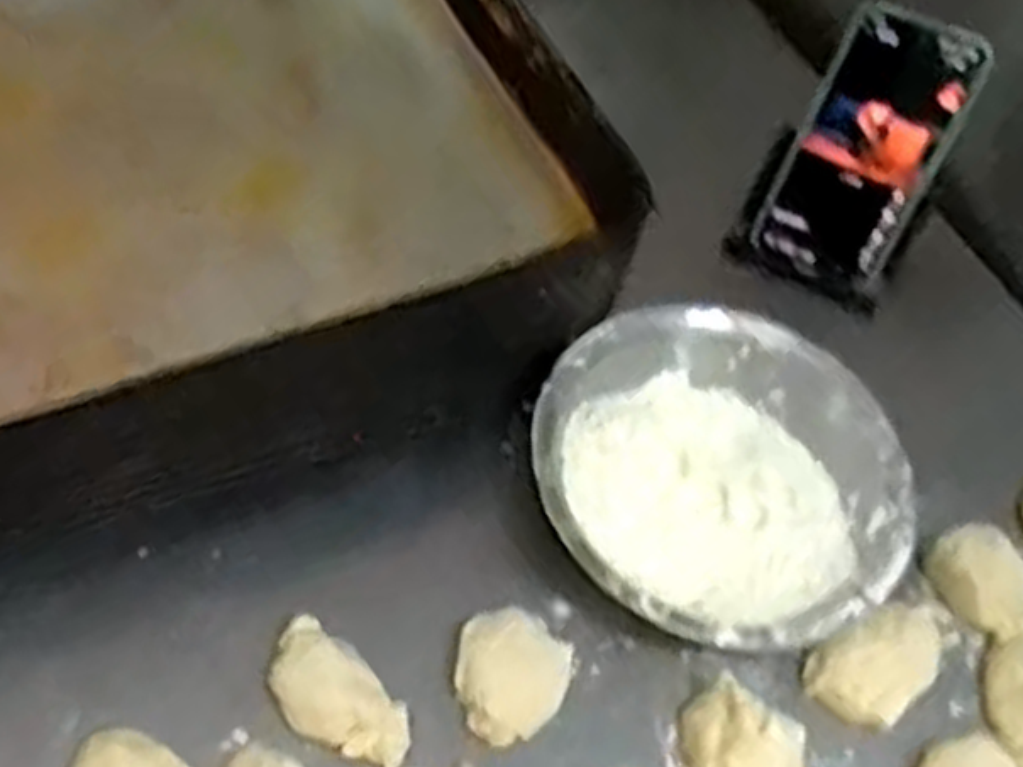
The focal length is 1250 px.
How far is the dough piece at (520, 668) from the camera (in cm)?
61.7
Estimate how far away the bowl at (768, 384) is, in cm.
67.1
